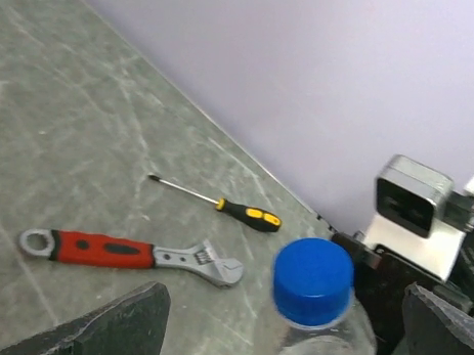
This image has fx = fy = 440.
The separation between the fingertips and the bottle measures 1.1 inches.
